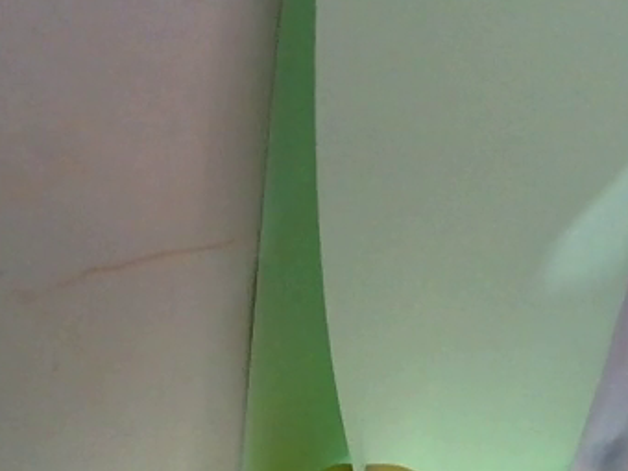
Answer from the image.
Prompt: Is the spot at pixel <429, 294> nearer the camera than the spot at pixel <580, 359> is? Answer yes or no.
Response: Yes.

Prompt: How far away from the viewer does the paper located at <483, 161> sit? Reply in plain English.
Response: About 98 mm from the camera.

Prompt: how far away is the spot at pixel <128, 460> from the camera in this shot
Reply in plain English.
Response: Roughly 73 mm.

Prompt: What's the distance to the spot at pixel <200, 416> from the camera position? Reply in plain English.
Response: Close to 78 mm.

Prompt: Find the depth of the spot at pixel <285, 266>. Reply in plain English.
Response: Around 78 mm.

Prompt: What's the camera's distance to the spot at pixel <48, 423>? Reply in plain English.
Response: 65 mm or so.

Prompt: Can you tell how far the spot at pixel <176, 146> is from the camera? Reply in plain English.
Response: About 65 mm.

